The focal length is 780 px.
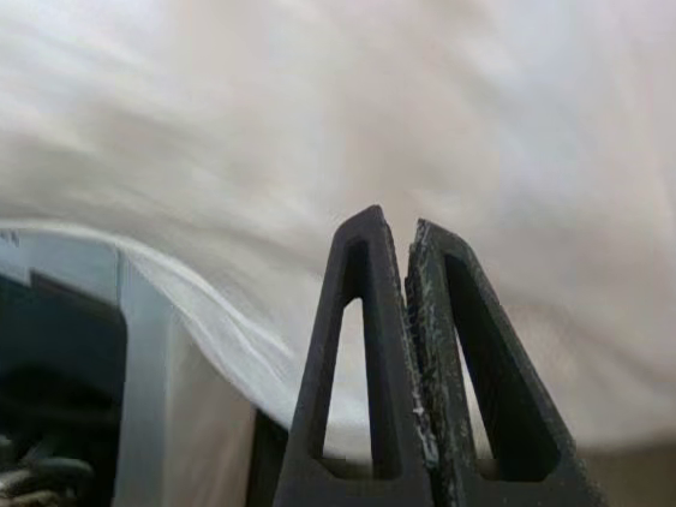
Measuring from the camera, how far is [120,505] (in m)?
0.53

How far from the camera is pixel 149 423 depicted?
0.52 metres

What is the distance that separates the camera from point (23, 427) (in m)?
0.54

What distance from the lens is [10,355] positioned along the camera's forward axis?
538 mm

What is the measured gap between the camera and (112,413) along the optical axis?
528 millimetres
